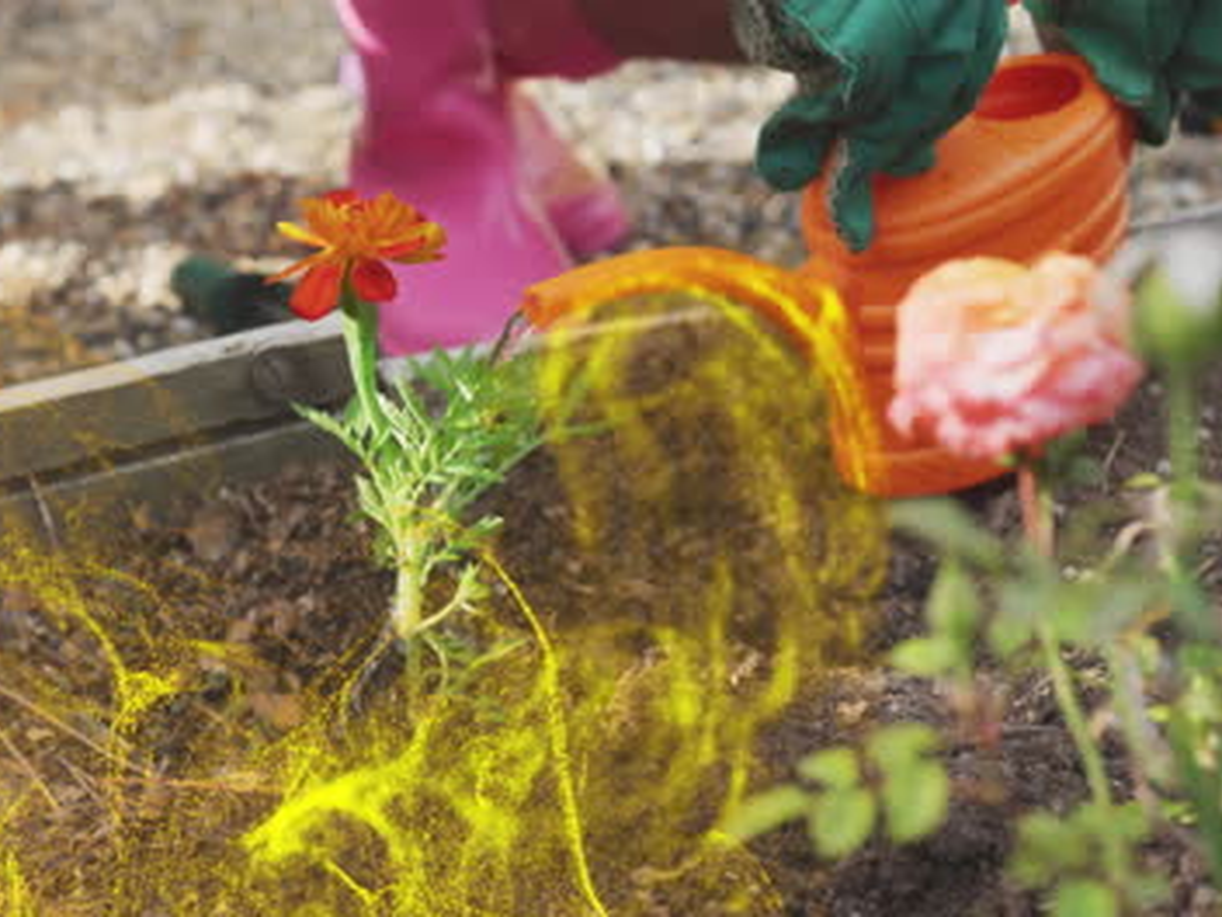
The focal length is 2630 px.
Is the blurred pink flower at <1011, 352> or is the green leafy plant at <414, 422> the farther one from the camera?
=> The green leafy plant.
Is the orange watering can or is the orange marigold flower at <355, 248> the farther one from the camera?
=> The orange watering can.
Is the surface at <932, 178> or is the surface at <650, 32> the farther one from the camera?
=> The surface at <650, 32>.
